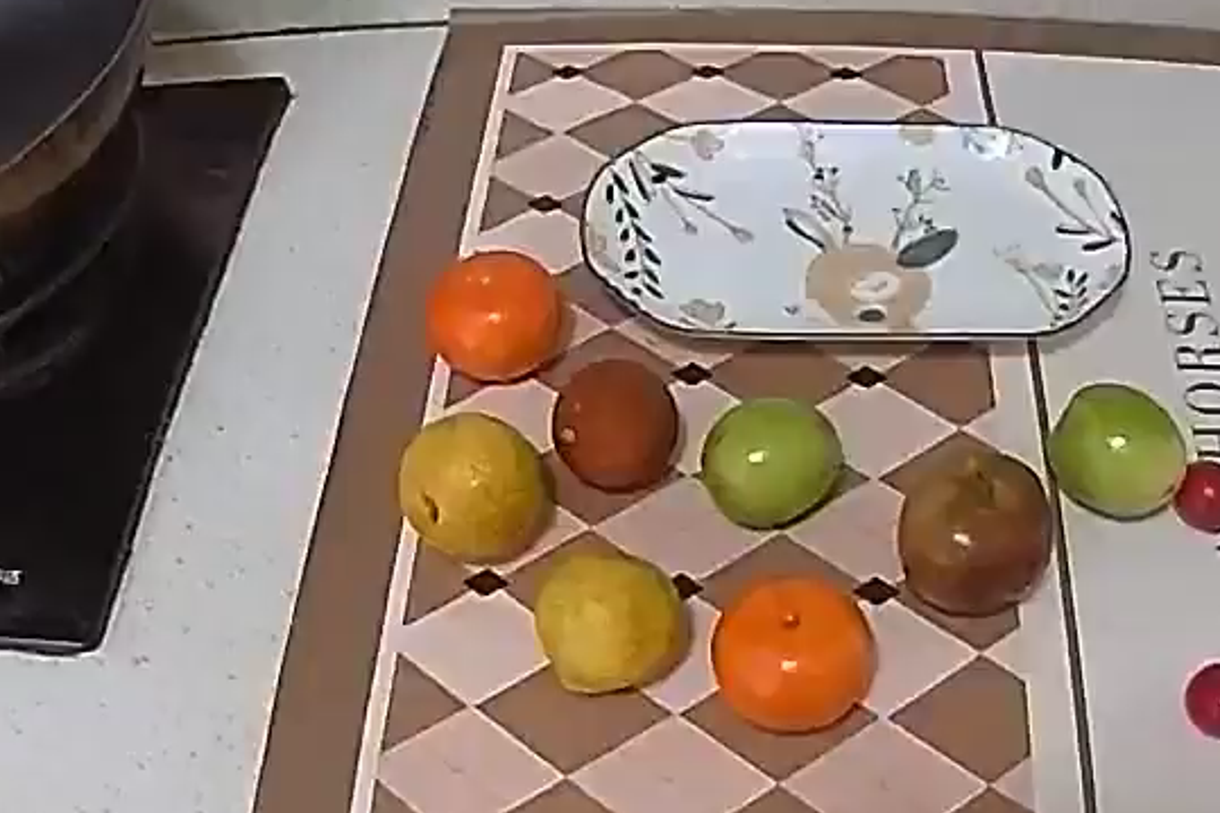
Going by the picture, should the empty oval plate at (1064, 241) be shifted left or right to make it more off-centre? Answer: right
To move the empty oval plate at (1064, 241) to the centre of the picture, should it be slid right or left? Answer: left
